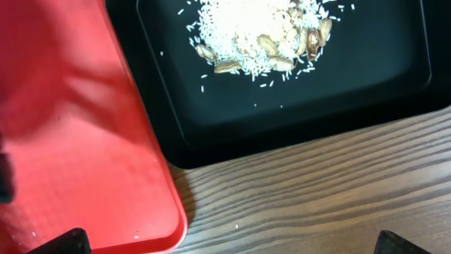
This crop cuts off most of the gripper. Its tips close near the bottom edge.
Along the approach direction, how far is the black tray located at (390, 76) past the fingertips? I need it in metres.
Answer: roughly 0.20 metres
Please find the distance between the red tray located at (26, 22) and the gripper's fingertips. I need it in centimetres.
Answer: roughly 35 centimetres
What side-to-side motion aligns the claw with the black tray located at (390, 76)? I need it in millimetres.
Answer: 144 millimetres right
